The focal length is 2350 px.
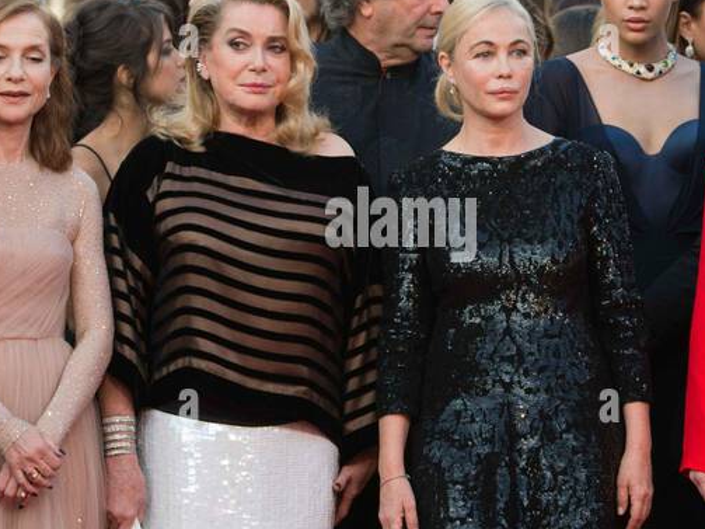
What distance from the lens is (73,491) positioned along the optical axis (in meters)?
5.98

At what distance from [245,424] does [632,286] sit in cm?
104

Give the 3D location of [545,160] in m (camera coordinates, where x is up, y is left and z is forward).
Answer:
(0.26, -0.49, 5.89)

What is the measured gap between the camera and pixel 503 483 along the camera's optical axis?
5.82 meters

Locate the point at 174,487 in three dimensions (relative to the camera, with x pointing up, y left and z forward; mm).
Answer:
(-567, 453, 5981)

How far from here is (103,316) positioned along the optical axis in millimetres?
6013

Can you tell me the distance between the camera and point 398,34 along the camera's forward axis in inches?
257

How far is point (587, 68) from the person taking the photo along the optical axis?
21.7 ft

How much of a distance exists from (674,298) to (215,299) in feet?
4.21

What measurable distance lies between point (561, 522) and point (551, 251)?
0.67 meters

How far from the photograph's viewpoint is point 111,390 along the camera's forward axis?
606 cm

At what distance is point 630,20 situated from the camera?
21.5 feet

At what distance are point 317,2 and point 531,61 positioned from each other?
5.48 ft

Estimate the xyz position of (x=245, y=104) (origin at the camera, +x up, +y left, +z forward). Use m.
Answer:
(0.41, 0.27, 6.01)

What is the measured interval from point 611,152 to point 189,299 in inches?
50.5

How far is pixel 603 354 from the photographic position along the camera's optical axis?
19.4 ft

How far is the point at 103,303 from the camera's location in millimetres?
6029

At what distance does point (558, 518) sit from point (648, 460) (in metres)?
0.28
